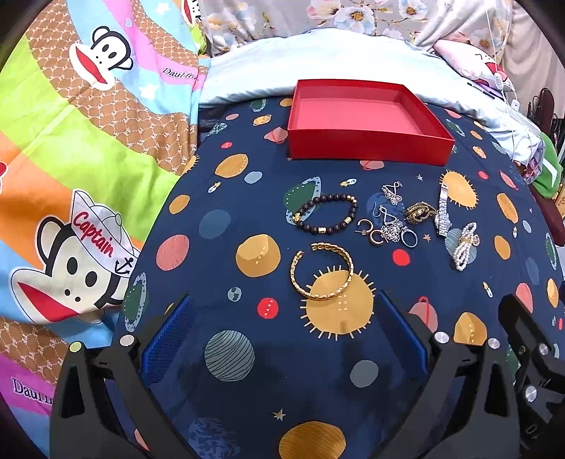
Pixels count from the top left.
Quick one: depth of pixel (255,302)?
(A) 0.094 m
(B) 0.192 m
B
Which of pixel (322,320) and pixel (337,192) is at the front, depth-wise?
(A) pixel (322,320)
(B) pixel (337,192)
A
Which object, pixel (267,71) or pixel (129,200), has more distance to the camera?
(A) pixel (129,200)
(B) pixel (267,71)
B
